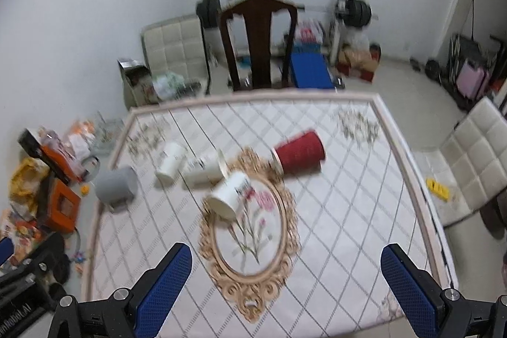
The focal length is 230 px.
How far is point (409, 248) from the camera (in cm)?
45.4
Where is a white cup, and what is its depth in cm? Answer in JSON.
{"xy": [227, 198], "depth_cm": 43.6}
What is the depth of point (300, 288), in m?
0.409
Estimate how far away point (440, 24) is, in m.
1.829
